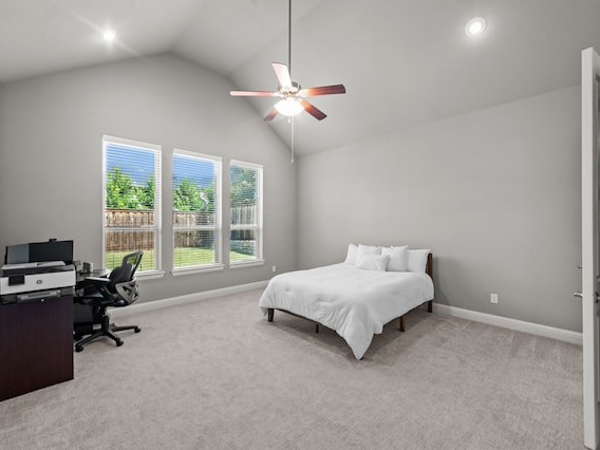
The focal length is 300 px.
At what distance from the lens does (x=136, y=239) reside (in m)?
4.33

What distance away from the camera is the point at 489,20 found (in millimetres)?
3033

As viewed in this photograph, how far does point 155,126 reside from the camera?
4425 mm

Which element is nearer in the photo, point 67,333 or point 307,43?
point 67,333

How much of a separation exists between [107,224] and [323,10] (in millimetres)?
3860

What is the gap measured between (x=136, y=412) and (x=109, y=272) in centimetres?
204

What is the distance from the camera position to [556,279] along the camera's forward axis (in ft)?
11.1

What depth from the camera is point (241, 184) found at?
5.55m

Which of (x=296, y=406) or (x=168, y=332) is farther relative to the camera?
(x=168, y=332)

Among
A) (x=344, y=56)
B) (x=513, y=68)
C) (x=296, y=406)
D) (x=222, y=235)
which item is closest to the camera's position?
(x=296, y=406)

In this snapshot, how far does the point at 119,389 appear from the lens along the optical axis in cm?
234

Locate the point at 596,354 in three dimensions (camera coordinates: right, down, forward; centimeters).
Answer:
(166, 72, 168)

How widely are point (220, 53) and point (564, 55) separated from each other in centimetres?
431

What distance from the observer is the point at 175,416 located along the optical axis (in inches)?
79.4

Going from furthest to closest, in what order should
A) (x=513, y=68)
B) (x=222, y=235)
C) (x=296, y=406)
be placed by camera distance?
(x=222, y=235) → (x=513, y=68) → (x=296, y=406)

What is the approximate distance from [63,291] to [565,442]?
366cm

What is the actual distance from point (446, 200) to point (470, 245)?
70 cm

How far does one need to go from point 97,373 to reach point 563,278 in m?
4.77

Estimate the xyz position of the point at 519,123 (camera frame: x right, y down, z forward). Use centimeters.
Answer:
(263, -123, 360)

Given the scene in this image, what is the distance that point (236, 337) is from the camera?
338 cm

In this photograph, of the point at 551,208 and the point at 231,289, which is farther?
the point at 231,289

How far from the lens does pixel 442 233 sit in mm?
4274

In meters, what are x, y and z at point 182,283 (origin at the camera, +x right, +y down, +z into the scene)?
(-1.85, 0.92, 4.73)
